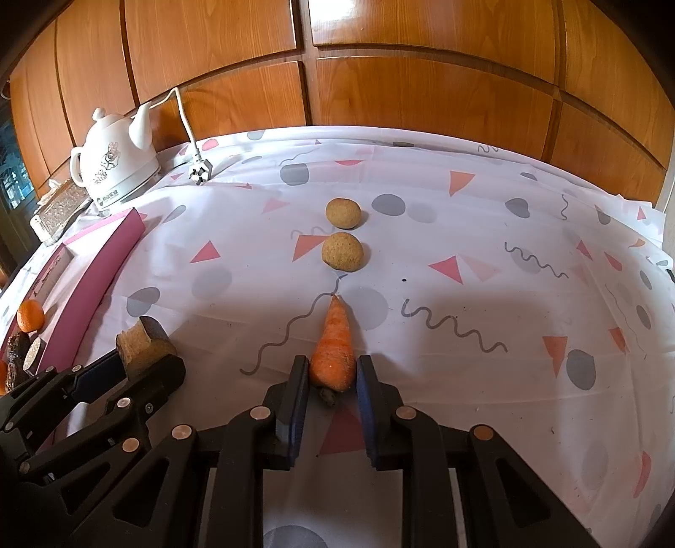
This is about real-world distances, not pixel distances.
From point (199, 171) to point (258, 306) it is 0.261m.
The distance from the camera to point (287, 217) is 0.218m.
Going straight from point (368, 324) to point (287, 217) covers 0.127m.
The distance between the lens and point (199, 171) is 0.292m.
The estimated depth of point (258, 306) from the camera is 0.154m.
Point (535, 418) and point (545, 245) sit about 0.170m from each other.
